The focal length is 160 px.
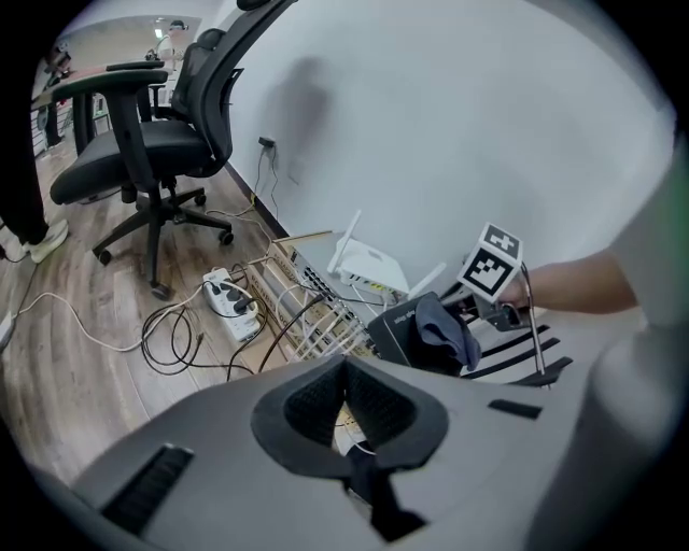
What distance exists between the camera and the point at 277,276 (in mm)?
388

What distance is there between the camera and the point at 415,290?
0.363 meters

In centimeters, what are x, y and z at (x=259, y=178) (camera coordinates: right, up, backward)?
(-46.8, 54.5, -76.6)

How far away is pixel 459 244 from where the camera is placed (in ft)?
1.184

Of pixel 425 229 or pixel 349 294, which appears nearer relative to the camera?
pixel 349 294

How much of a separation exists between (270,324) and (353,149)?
59.3 centimetres

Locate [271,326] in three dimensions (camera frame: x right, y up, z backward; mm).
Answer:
(-213, -151, -445)

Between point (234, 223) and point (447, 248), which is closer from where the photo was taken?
point (447, 248)

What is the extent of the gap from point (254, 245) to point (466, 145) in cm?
87.9

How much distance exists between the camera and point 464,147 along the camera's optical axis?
0.871 feet

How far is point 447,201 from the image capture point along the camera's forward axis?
13.51 inches

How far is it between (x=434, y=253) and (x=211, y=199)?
3.935 feet

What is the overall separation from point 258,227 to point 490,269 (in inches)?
37.91

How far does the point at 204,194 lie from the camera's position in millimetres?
698

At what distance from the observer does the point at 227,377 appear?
1.225 ft

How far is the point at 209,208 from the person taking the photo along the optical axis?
0.735 m

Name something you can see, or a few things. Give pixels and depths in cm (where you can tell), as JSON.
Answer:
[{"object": "office chair", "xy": [150, 141]}, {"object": "router", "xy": [393, 329], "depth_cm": 23.3}]

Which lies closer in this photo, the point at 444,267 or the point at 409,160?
the point at 444,267
